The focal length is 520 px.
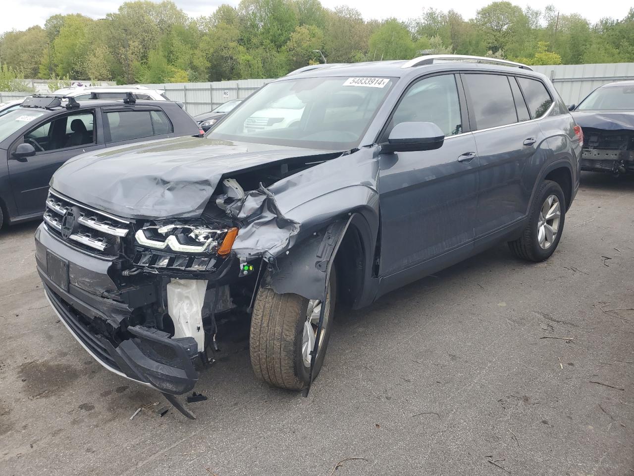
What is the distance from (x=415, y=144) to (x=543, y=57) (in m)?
64.5

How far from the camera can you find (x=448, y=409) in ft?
9.50

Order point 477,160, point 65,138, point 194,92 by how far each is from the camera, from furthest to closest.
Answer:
point 194,92 > point 65,138 > point 477,160

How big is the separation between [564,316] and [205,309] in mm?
2892

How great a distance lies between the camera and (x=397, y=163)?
337cm

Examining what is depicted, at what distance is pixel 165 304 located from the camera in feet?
8.63

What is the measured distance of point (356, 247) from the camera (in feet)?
10.3

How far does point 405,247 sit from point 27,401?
2.44m

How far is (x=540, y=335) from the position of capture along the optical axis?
3783 millimetres

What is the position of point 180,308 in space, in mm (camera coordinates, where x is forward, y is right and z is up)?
(2596, -680, -348)

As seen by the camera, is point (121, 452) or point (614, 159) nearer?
point (121, 452)

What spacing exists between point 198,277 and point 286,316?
0.52 meters

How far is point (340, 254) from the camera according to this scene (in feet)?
10.5

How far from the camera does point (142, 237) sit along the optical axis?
98.8 inches

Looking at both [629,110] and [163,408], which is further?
[629,110]

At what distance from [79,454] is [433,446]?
172cm

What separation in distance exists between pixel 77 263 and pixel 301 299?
1174 mm

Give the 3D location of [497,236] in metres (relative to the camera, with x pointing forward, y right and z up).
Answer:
(4.43, 1.53, 0.01)

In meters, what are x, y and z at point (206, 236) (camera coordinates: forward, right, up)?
(2.52, -0.53, 0.01)

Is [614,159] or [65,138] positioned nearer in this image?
[65,138]

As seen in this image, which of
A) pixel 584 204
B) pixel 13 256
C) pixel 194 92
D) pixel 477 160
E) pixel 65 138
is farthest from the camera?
pixel 194 92

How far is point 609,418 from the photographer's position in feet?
9.31

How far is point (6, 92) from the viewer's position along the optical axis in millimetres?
34625
